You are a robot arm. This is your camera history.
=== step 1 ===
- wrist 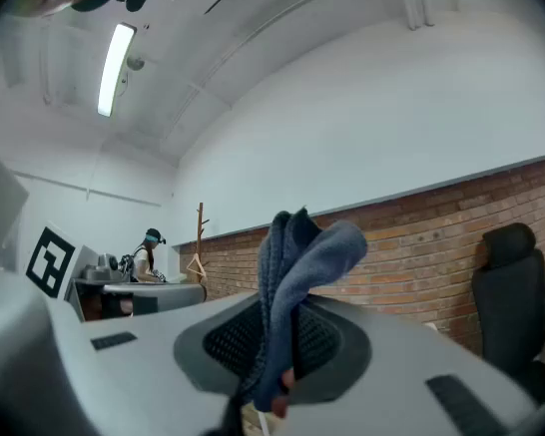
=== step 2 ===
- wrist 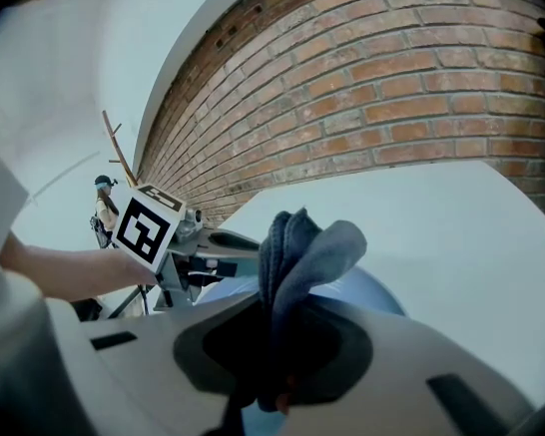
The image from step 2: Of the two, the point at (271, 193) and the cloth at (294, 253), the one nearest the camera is the cloth at (294, 253).
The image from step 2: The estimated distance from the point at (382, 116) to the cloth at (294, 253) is 0.45 m.
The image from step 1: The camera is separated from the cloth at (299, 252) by 0.10 m.
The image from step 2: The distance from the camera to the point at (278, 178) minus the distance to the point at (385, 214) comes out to 0.36 m.
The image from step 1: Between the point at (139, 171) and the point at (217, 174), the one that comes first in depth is the point at (217, 174).
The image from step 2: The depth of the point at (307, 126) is 0.43 m.
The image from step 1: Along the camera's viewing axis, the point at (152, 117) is 1.74 m out.
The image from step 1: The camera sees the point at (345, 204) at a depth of 0.73 m.
